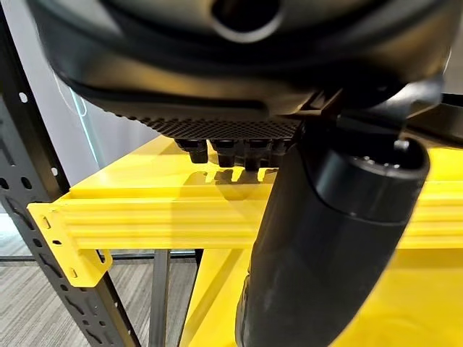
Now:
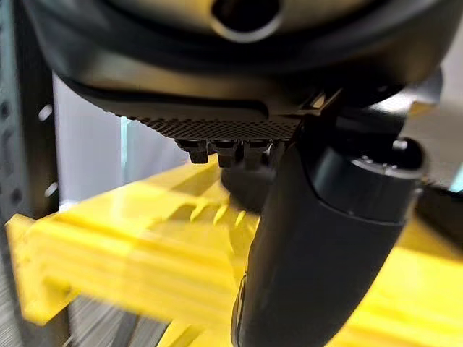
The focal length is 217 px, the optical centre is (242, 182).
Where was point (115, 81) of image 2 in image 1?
on the gripper
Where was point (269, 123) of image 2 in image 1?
on the gripper
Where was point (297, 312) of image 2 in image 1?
on the gripper
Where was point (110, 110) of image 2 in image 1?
on the gripper
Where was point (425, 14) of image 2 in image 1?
on the gripper
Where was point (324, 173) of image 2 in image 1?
on the gripper
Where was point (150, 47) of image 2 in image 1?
on the gripper
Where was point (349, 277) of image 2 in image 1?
on the gripper
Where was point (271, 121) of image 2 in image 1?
on the gripper
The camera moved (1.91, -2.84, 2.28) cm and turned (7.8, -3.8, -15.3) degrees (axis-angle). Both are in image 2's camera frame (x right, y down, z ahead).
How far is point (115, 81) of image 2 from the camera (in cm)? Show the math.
Match in image 1: it moves with the camera, so can't triangulate
Estimated depth ≈ 5.4 cm
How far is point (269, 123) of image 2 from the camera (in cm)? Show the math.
Match in image 1: it moves with the camera, so can't triangulate
Estimated depth ≈ 7.4 cm
